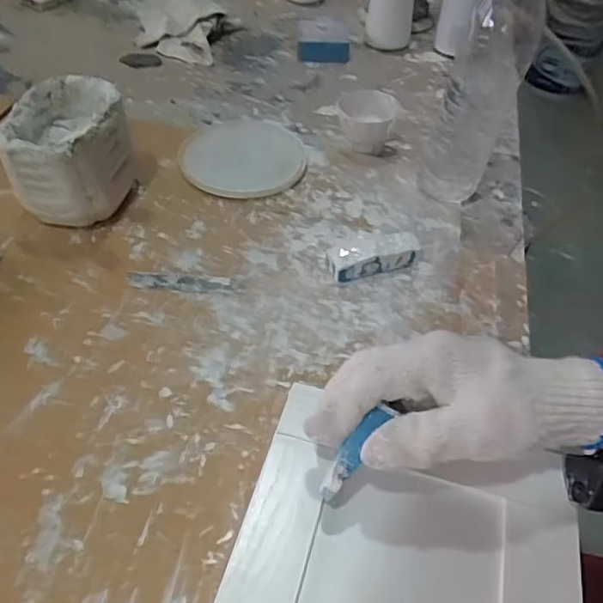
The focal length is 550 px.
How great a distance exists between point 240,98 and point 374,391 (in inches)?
19.24

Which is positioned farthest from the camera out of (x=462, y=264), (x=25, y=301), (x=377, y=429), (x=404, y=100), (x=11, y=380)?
(x=404, y=100)

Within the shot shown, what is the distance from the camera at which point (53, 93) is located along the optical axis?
48.4 cm

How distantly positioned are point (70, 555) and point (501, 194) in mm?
472

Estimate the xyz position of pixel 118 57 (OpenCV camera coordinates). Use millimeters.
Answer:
(-236, -316, 715)

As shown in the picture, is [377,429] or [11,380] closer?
[377,429]

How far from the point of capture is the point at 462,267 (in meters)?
0.465

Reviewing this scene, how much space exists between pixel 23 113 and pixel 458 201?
385 millimetres

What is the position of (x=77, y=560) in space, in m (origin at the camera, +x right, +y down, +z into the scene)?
(-0.119, 0.138, 0.294)

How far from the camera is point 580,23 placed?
2.133 meters

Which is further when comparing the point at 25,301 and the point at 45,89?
the point at 45,89

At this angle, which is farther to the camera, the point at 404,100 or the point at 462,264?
the point at 404,100

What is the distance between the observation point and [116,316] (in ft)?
1.352

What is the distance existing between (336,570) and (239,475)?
0.079 m

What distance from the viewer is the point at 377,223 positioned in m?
0.501

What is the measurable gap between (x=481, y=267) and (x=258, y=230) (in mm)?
193

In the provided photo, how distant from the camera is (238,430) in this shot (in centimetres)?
35.1

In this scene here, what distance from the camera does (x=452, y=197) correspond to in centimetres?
52.3

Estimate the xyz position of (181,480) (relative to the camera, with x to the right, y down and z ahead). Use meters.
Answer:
(-0.071, 0.106, 0.328)

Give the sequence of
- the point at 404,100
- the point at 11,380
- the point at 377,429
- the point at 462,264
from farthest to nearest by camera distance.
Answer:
the point at 404,100 → the point at 462,264 → the point at 11,380 → the point at 377,429

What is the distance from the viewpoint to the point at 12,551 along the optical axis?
297mm

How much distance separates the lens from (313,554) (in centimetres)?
29.4

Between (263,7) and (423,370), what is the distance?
771 millimetres
